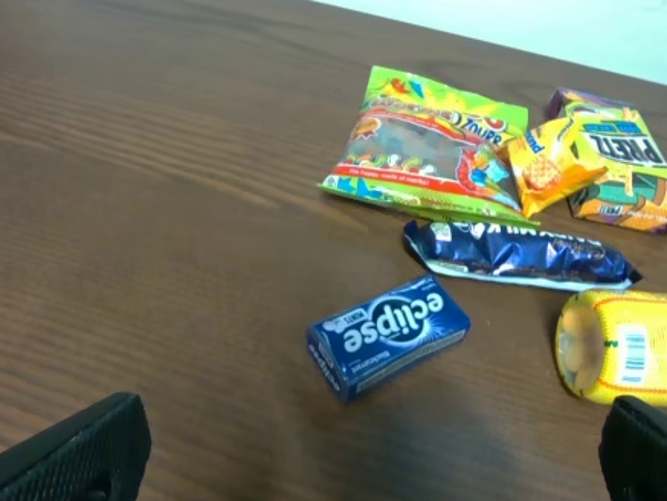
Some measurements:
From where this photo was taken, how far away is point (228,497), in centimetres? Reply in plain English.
From the lens, point (228,497) is about 21.1 cm away.
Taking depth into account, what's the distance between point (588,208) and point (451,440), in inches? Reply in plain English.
A straight line from point (588,208) to point (451,440) would be 8.1 in long.
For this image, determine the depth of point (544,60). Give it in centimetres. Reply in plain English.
The range from the camera to point (544,60) is 53.9 cm.
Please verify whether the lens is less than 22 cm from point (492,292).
No.
